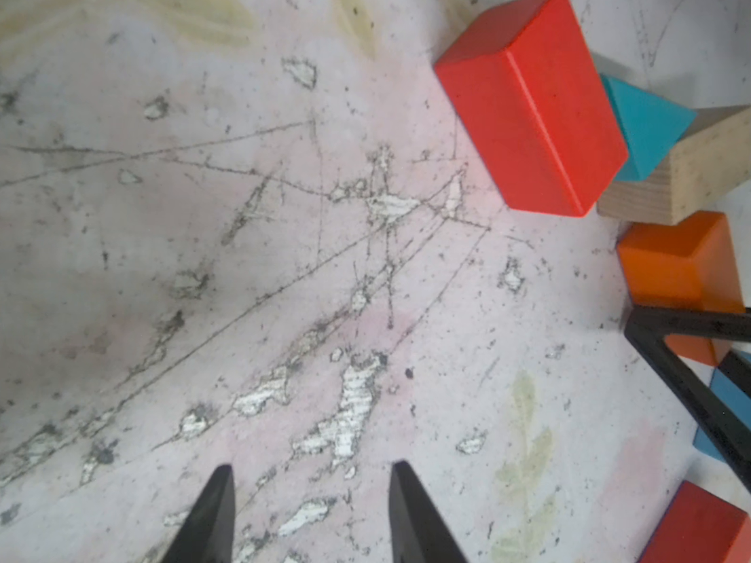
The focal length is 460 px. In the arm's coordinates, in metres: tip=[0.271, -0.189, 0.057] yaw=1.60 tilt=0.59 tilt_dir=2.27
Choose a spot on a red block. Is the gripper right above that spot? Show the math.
Red block: at (519, 79)
Spot straight below the gripper: (246, 402)
Offset right in the image ≈ 0.069 m
Offset up in the image ≈ 0.085 m
Image right, in the arm's axes = (cos(yaw), sin(yaw)) = (cos(1.60), sin(1.60)) = (-0.029, 1.000)
Image up, in the arm's axes = (-sin(yaw), cos(yaw)) = (-1.000, -0.029)
Move = offset right × image right + offset up × image up = 0.069 × (-0.029, 1.000) + 0.085 × (-1.000, -0.029) = (-0.087, 0.067) m
Target = tip + move = (0.271, -0.189) + (-0.087, 0.067) = (0.184, -0.122) m
Length of the move = √((-0.087)² + 0.067²) = 0.110 m
Lined up (within 0.02 m)? 0.110 ≥ 0.02, so no
